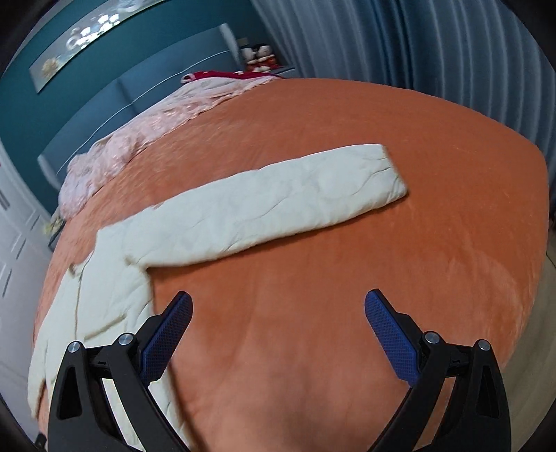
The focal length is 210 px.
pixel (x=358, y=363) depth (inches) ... 6.1
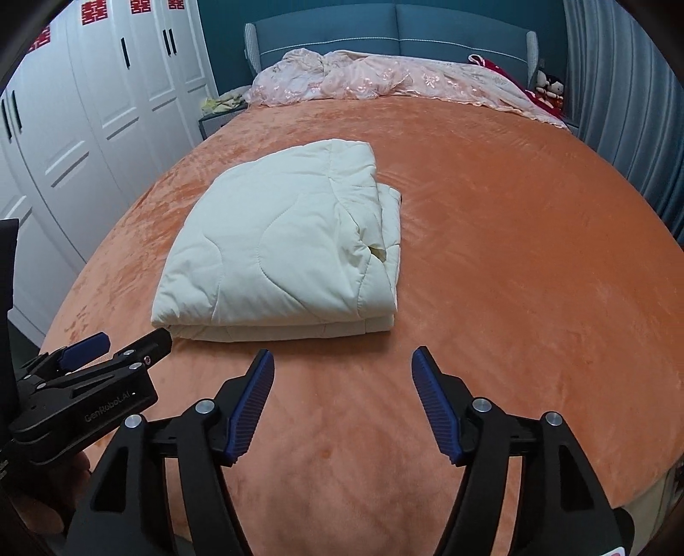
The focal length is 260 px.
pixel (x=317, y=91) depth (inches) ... 40.7
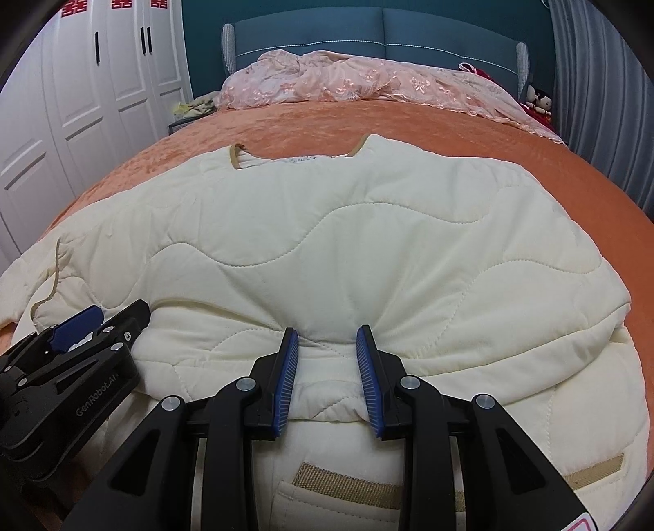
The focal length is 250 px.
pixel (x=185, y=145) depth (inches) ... 19.3
